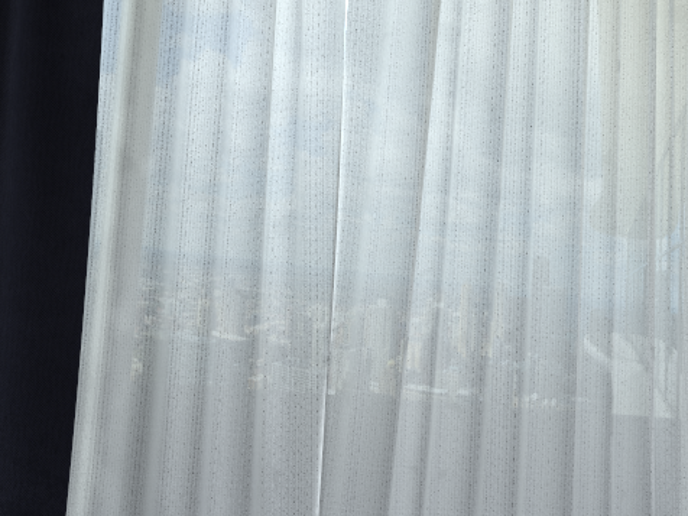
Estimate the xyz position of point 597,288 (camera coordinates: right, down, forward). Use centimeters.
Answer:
(67, 8, 336)

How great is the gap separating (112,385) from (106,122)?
583mm

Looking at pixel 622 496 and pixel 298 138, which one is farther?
pixel 622 496

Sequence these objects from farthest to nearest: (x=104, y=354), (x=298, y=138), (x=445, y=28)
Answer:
(x=445, y=28), (x=298, y=138), (x=104, y=354)

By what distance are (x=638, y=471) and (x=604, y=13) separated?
1.23 metres

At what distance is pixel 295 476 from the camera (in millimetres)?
2952

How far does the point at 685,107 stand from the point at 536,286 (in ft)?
2.29

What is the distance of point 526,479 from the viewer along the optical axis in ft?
10.7

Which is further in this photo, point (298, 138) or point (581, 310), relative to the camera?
point (581, 310)

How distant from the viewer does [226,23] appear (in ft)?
9.75

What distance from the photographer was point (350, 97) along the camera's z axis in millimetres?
3106

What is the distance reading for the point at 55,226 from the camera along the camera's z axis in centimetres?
273

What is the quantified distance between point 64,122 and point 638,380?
1621 mm

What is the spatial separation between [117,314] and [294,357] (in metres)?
0.42

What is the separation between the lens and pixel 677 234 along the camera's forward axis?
3493mm

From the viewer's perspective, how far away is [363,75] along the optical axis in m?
3.12

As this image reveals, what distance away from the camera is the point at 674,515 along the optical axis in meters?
3.38

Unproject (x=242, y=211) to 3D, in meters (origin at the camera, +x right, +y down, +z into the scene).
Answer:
(-0.24, -0.11, 2.96)

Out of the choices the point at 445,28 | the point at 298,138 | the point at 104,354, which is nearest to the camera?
the point at 104,354

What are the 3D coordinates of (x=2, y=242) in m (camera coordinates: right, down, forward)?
(-0.71, -0.03, 2.64)

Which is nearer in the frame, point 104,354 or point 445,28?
point 104,354

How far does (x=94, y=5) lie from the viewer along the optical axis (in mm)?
2797

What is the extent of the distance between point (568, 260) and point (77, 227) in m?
1.27
